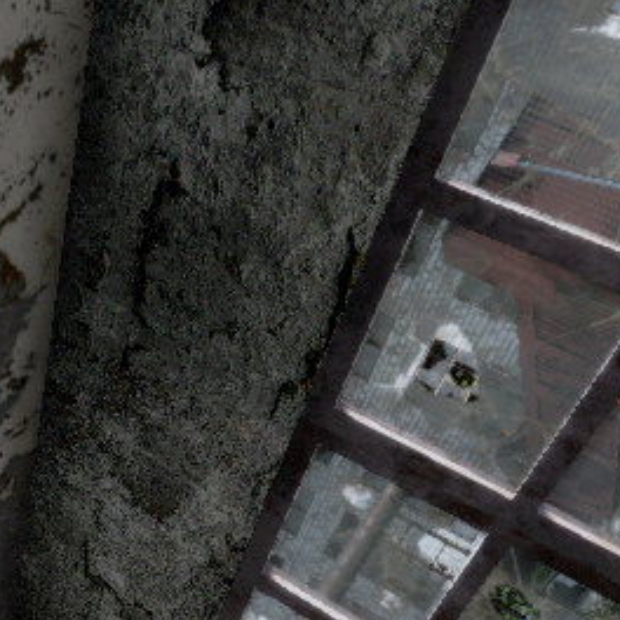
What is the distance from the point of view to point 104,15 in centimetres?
412

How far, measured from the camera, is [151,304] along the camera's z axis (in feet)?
14.9

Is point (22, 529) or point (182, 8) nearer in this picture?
point (182, 8)

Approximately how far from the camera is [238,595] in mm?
5065

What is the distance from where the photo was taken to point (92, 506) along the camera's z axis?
17.4ft

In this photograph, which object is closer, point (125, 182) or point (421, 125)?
point (421, 125)

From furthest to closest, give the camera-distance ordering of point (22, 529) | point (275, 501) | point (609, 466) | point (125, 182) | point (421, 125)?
point (609, 466), point (22, 529), point (275, 501), point (125, 182), point (421, 125)

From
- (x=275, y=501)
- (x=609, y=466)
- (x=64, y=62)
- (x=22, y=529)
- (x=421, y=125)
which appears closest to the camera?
(x=421, y=125)

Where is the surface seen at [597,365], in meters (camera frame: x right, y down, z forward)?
(3.88, 0.91, 11.56)

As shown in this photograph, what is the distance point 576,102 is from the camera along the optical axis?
1252 cm

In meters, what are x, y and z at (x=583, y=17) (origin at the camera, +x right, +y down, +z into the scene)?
(7.25, -7.77, 25.30)

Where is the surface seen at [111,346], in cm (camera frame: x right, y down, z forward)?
(-129, 24, 477)

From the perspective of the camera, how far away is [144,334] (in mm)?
4639

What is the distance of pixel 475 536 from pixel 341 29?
30328 mm

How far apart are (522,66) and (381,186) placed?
23882 millimetres

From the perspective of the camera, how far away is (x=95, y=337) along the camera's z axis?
4.80 metres

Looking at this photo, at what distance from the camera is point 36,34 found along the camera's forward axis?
380 cm

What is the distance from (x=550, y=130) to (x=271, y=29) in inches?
361

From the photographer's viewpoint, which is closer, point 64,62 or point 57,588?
point 64,62

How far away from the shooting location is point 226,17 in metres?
3.90

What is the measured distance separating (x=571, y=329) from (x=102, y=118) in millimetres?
8470

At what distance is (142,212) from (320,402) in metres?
1.49

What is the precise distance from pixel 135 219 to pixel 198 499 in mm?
1852
